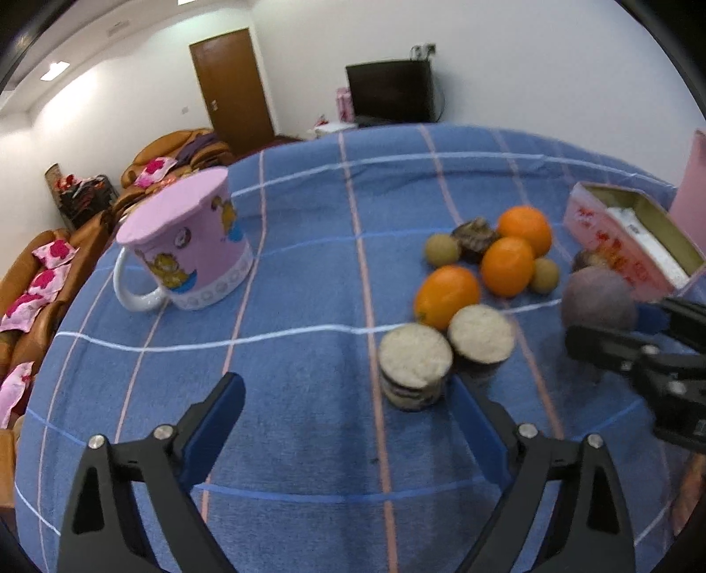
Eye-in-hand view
Query: What's the z-distance of pixel x=246, y=437 from the camera?
Result: roughly 11.7 cm
Query: I'd like the distance from the camera to pixel x=158, y=161.
Result: roughly 228.7 cm
Query: Can you tell me whether pixel x=305, y=75 or pixel x=550, y=392 is closer to the camera?
Result: pixel x=550, y=392
Query: Of pixel x=494, y=185 and pixel x=177, y=187, which has the smaller depth?
Result: pixel x=177, y=187
Query: Tell me how far into the scene pixel x=461, y=195 sits, measured from the camera.
Result: roughly 22.9 cm
Query: Distance from pixel x=305, y=75 to pixel x=246, y=437?
Result: roughly 324.8 cm
Query: Please compute the straight-line distance between pixel x=550, y=392 and pixel x=494, y=185.
Result: roughly 20.9 cm
